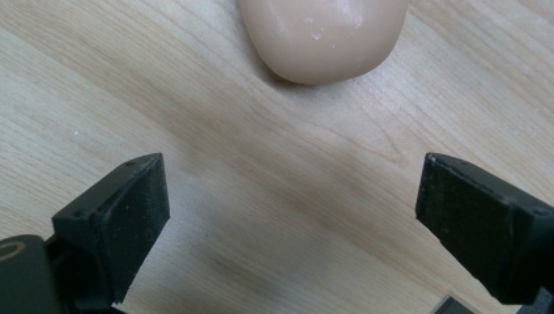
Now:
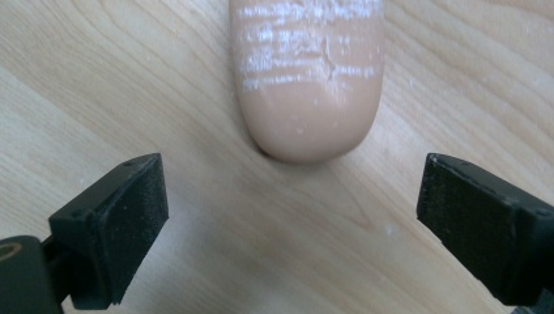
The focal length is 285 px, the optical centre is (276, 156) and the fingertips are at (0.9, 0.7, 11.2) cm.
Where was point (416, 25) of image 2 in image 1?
out of view
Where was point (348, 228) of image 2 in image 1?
[378, 165]
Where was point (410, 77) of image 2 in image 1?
out of view
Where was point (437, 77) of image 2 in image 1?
out of view
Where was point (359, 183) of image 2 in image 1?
[387, 110]
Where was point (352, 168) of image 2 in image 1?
[377, 92]
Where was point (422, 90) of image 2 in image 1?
out of view
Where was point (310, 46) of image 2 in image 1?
out of view
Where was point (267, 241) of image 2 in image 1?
[288, 185]
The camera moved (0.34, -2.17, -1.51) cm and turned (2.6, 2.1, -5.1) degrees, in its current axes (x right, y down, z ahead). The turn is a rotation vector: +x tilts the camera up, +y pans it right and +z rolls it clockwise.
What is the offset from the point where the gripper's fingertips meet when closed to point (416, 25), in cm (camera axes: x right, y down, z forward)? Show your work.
In image 1: out of view, so can't triangulate
Estimated depth ≈ 12.5 cm
Right of the camera = (x − centre x) × depth / focal length = (416 − 276) × 12.5 / 285 = 6.1 cm
Down from the camera = (y − centre y) × depth / focal length = (25 − 156) × 12.5 / 285 = -5.7 cm
Offset = (right, down, depth) − fingertips = (6.1, -5.7, 12.5) − (0.9, 0.7, 11.2) = (5.2, -6.4, 1.3) cm
Would the fingertips close on that exact spot? no
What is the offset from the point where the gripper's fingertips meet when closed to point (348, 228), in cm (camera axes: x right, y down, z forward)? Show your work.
In image 1: (378, 165)
Lens distortion: small
With the camera's turn undone = (378, 165) rotated by (-2.6, -2.1, 5.1) degrees = (365, 186)
Parallax in y = 186 − 228 = -42 px
Pixels from centre = 186 − 156 = 30 px
Depth = (focal length × move down − pixels from centre × move ahead) / parallax = (285 × (-2.17) − 30 × (-1.51)) / (-42) = (-618.45 − (-45.3)) / (-42) = -573.15 / (-42) = 13.6 cm
Right of the camera = (x − centre x) × depth / focal length = (348 − 276) × 13.6 / 285 = 3.4 cm
Down from the camera = (y − centre y) × depth / focal length = (228 − 156) × 13.6 / 285 = 3.4 cm
Offset = (right, down, depth) − fingertips = (3.4, 3.4, 13.6) − (0.9, 0.7, 11.2) = (2.5, 2.7, 2.4) cm
Would the fingertips close on that exact spot? no
